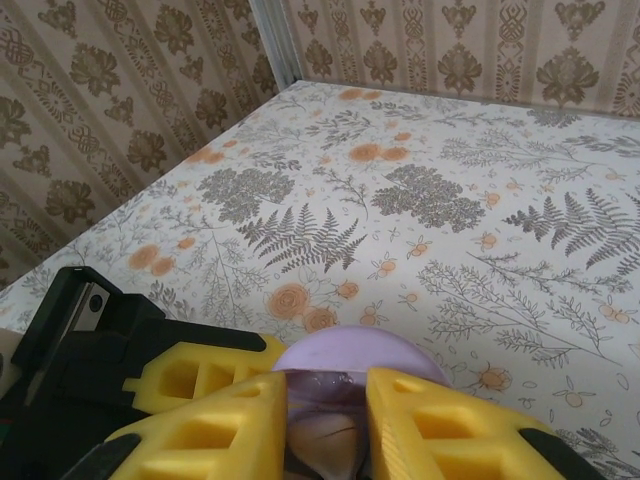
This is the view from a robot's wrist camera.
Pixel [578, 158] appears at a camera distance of 0.40 m.
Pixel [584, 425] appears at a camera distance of 0.24 m.
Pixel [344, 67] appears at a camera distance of 0.71 m.
